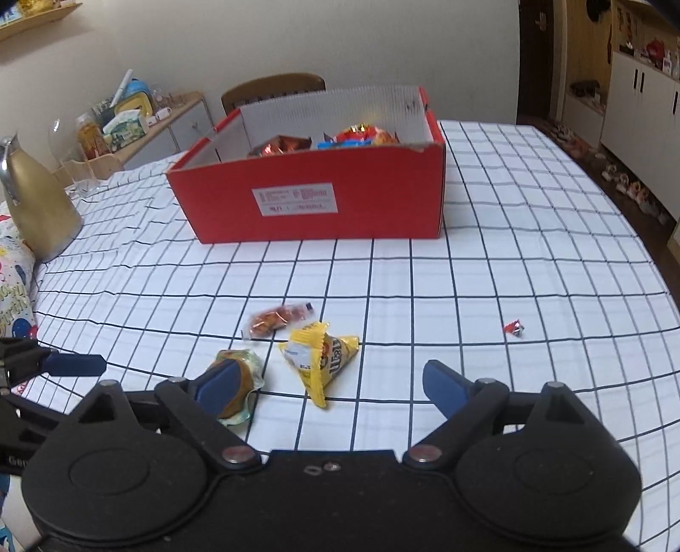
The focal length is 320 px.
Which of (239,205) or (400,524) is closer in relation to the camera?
(400,524)

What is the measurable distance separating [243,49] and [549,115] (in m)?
2.773

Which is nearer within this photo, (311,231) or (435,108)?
(311,231)

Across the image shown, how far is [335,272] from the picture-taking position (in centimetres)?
29.8

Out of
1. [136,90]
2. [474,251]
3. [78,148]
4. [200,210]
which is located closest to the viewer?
[474,251]

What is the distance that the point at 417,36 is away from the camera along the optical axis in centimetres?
83.3

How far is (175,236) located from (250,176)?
0.606 ft

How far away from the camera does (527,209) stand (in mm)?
318

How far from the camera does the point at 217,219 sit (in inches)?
12.91

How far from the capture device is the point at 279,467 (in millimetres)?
54

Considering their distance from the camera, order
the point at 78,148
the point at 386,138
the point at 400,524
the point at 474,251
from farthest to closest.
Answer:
the point at 78,148 > the point at 386,138 > the point at 474,251 > the point at 400,524

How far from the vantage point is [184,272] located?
338mm

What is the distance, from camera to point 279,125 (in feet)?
1.415

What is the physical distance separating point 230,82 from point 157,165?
2.235 feet

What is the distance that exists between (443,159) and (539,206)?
7.08 inches

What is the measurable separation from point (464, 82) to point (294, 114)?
936mm

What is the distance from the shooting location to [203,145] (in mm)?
340

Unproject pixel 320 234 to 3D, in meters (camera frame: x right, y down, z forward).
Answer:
(-0.014, -0.057, 0.325)

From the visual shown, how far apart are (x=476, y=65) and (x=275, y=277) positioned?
117.2cm

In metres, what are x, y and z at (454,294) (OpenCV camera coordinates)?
(0.104, 0.004, 0.259)

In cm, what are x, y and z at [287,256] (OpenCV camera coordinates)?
(-4.8, -3.4, 32.4)

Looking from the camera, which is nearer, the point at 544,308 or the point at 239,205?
the point at 544,308

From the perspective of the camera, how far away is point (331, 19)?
813mm
